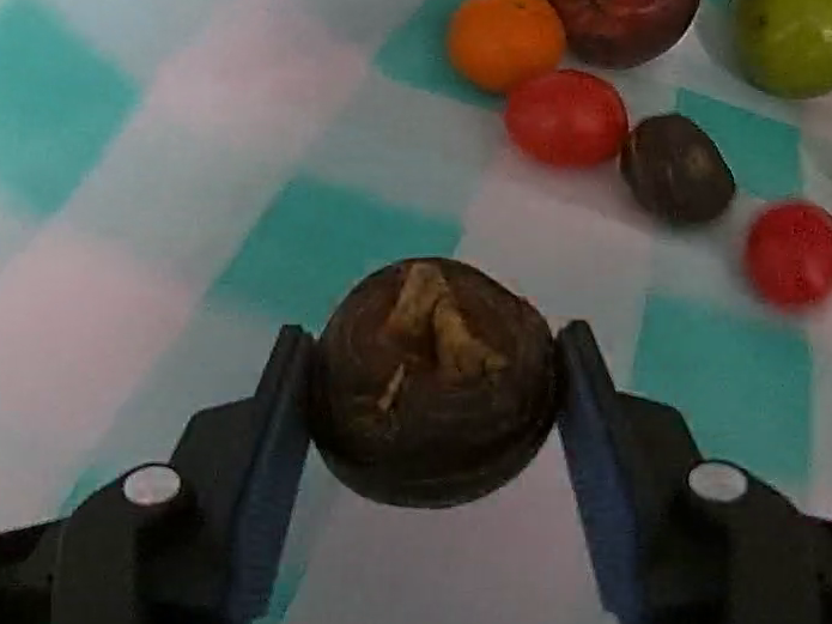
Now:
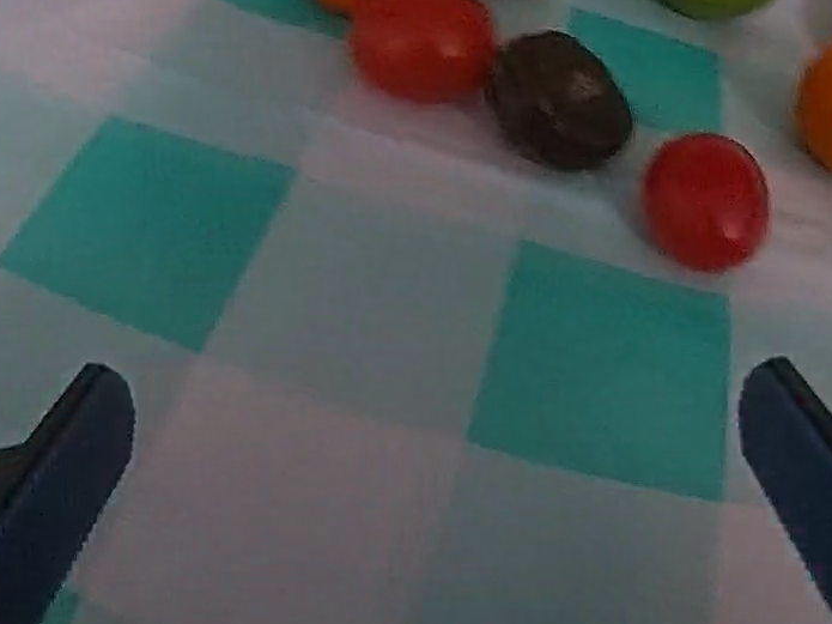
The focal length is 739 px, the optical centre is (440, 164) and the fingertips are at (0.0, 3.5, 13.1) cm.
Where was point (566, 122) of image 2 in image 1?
[684, 190]
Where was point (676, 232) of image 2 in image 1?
[771, 282]
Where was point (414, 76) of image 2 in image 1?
[561, 149]
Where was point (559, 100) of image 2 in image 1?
[679, 171]
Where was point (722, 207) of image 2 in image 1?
[809, 262]
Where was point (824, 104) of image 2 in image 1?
out of view
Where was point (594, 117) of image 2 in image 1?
[706, 187]
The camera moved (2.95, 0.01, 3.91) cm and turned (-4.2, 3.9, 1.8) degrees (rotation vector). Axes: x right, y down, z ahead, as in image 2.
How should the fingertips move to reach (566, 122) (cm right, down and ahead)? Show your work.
Same point in image 1: (684, 190)
Lens distortion: too large to triangulate
Estimated depth ~ 19.6 cm
Right of the camera = (x - centre x) * depth / focal length = (566 - 440) * 19.6 / 739 = 3.3 cm
Down from the camera = (y - centre y) * depth / focal length = (122 - 164) * 19.6 / 739 = -1.1 cm
From the fingertips = (right, down, depth) - fingertips = (3.3, -1.1, 19.6) - (0.0, 3.5, 13.1) = (3.3, -4.6, 6.5) cm
Between the fingers? no
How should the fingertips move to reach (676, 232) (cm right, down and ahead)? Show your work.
Same point in image 1: (771, 282)
Lens distortion: too large to triangulate
Estimated depth ~ 18.0 cm
Right of the camera ~ 6.0 cm
Down from the camera ~ 1.7 cm
From the fingertips = (right, down, depth) - fingertips = (6.0, 1.7, 18.0) - (0.0, 3.5, 13.1) = (6.0, -1.8, 4.9) cm
Between the fingers? no
